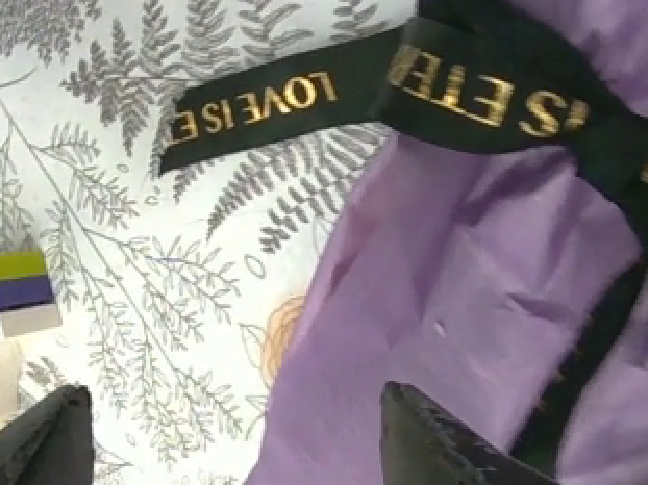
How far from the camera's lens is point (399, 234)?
0.763 ft

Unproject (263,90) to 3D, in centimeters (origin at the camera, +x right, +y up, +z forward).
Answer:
(-2.0, 4.8, 28.8)

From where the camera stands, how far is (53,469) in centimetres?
11.6

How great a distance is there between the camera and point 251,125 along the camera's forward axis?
293 millimetres

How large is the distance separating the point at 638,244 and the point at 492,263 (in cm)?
4.0

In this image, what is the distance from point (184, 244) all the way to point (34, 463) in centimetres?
20.5

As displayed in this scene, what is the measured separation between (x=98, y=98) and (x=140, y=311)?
0.078m

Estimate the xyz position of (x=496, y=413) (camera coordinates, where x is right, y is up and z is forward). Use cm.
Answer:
(4.4, -4.5, 23.7)

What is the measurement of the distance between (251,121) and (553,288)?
117 millimetres

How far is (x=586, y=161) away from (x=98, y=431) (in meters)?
0.214

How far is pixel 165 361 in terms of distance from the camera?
0.317 m

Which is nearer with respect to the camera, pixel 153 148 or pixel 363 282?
pixel 363 282

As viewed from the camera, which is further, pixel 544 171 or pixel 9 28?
pixel 9 28

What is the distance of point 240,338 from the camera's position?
0.995 ft

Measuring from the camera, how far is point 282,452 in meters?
0.232

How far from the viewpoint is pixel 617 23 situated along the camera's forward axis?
199 millimetres

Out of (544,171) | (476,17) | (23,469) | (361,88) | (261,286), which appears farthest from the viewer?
(261,286)

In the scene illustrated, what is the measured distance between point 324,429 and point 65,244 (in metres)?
0.144

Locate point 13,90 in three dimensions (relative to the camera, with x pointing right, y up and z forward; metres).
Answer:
(-0.119, 0.058, 0.337)

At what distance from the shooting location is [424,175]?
231 millimetres

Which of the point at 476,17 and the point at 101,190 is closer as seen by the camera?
the point at 476,17

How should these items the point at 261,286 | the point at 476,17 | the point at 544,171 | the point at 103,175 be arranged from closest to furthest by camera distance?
the point at 476,17 < the point at 544,171 < the point at 261,286 < the point at 103,175

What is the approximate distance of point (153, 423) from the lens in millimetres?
320
